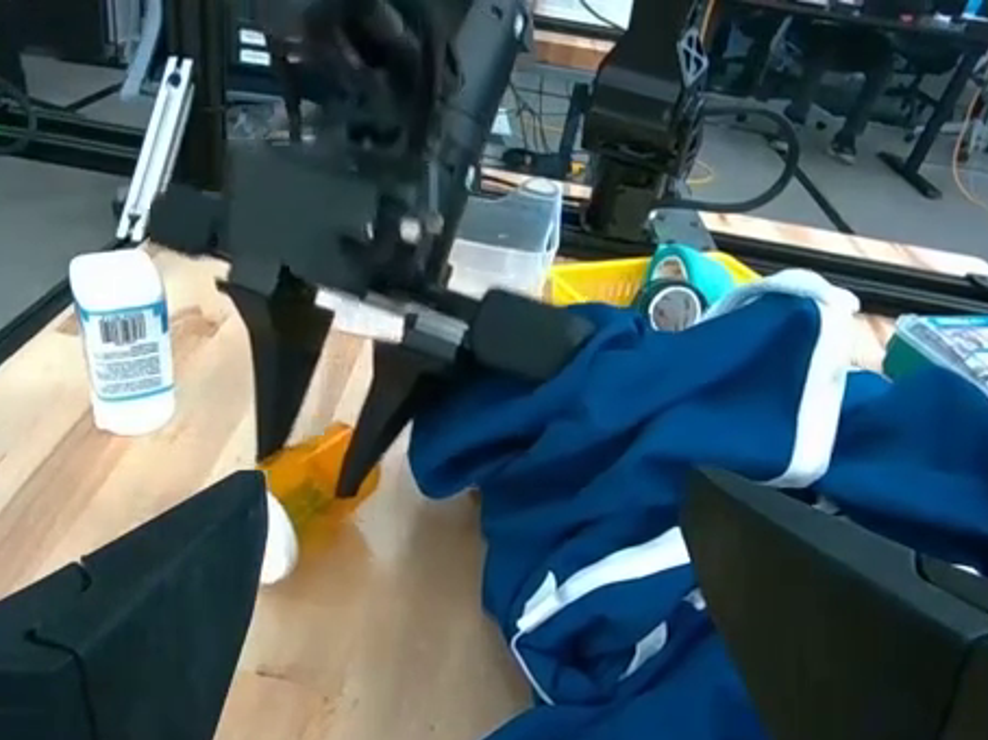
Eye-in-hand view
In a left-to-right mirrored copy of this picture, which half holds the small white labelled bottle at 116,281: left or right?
Right

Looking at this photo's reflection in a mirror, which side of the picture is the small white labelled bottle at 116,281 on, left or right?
Right

